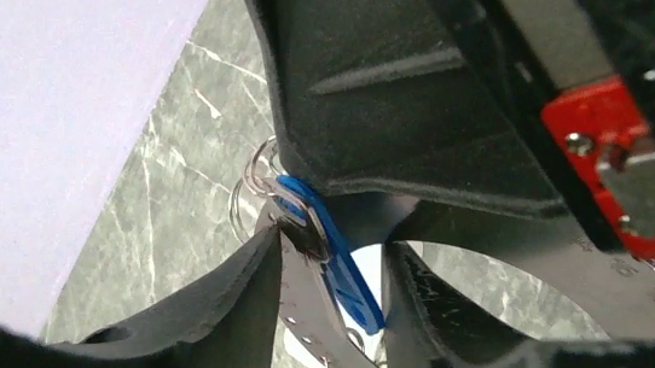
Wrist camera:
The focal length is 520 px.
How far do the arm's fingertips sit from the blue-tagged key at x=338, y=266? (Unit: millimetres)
19 mm.

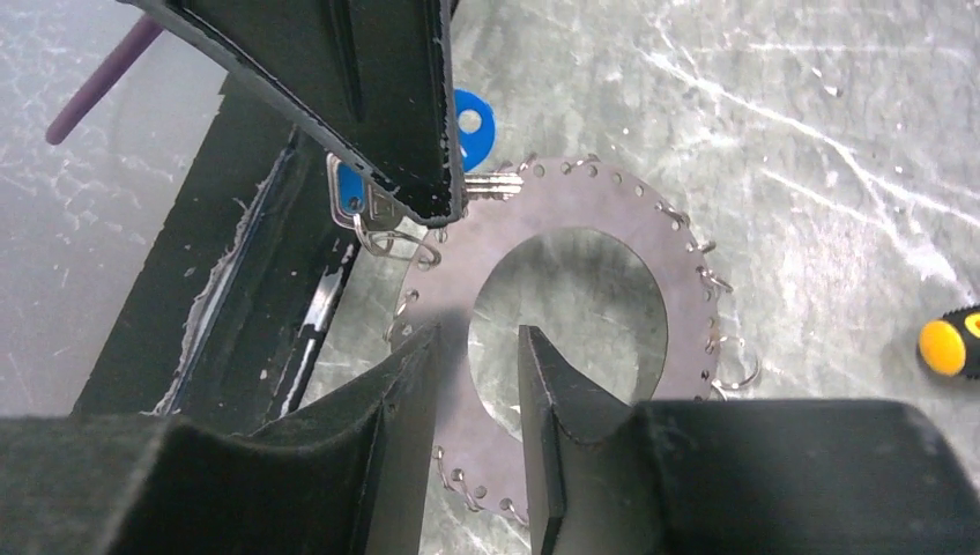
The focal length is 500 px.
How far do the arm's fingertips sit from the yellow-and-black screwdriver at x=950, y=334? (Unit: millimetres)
181 mm.

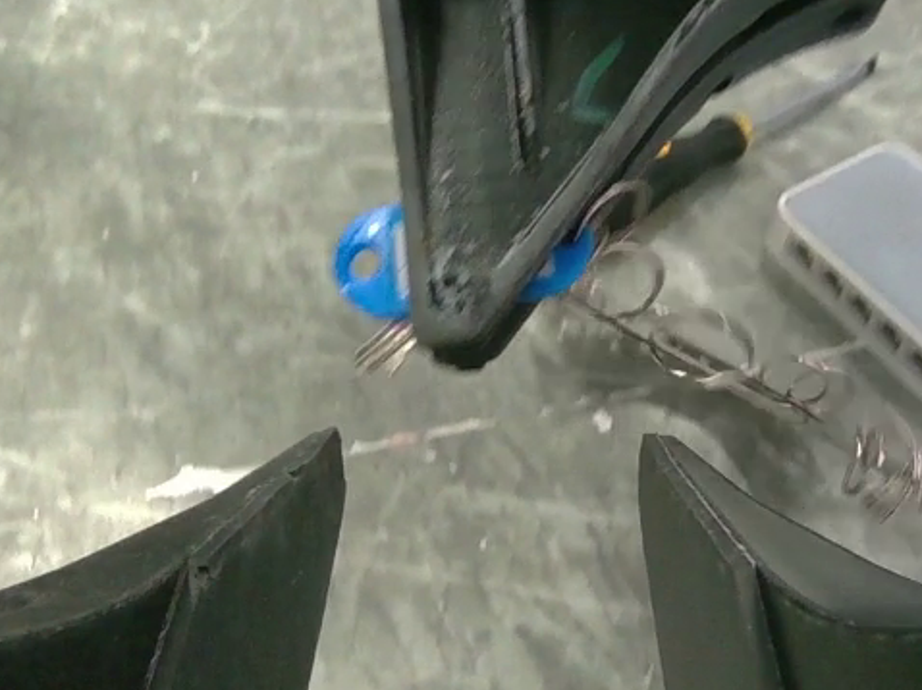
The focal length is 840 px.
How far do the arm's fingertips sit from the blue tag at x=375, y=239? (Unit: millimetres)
46 mm.

